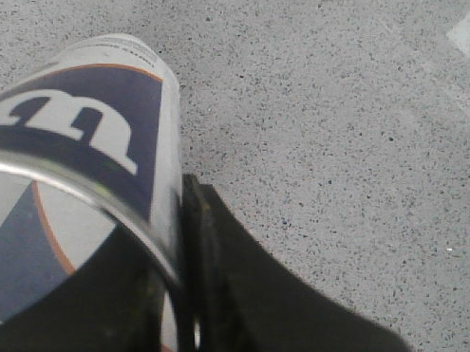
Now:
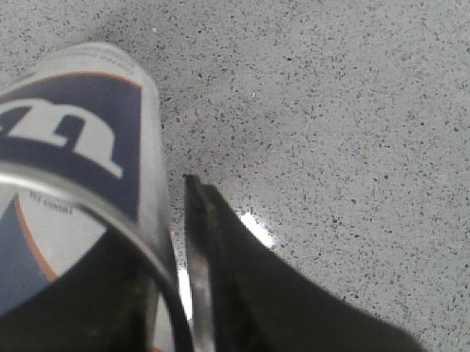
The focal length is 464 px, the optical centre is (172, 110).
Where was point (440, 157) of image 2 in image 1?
[377, 164]
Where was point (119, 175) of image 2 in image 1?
moved
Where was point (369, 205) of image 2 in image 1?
[315, 208]
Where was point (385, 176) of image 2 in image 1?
[329, 181]
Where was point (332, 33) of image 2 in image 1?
[279, 54]
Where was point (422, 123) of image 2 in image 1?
[360, 134]
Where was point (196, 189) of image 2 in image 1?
on the gripper
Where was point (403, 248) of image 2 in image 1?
[346, 246]
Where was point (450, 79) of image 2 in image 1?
[384, 94]
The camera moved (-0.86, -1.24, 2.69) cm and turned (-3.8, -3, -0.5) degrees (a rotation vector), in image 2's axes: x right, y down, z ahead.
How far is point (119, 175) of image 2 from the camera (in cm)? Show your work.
In image 1: it moved, so can't triangulate
Estimated depth ≈ 10.1 cm
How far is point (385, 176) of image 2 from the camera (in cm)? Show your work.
In image 1: (329, 181)
Lens distortion: small
Without the rotation = (329, 181) rotated by (3.8, 3, 0.5) degrees = (355, 152)
Shift in x = 355 − 385 = -30 px
Pixels from centre = 355 − 172 = 183 px
Depth = (focal length × move right − pixels from centre × move ahead) ÷ shift = (464 × (-0.86) − 183 × 2.69) ÷ (-30) = (-399.04 − 492.27) ÷ (-30) = -891.31 ÷ (-30) = 29.7 cm
